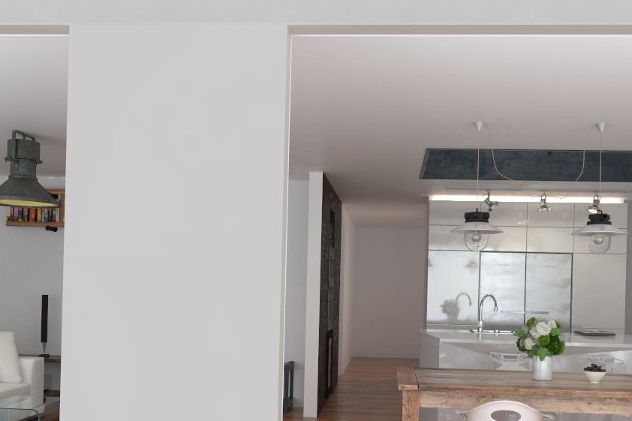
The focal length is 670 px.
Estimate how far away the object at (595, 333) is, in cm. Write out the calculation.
Edge pixels: (574, 332), (615, 333)
Physical span ≈ 42.7 cm
Span in pixels = √((615 - 574)² + (333 - 332)²) = 41 px
Depth = focal length · physical span / span in pixels = 670 · 42.7 / 41 = 697.8 cm
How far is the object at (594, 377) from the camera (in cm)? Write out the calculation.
Edge pixels: (583, 372), (605, 372)
Physical span ≈ 14.8 cm
Span in pixels = 605 - 583 = 22 px
Depth = focal length · physical span / span in pixels = 670 · 14.8 / 22 = 450.7 cm
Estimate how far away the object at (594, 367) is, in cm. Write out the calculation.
Edge pixels: (583, 368), (605, 369)
Physical span ≈ 15.0 cm
Span in pixels = √((605 - 583)² + (369 - 368)²) = 22 px
Depth = focal length · physical span / span in pixels = 670 · 15.0 / 22 = 456.8 cm
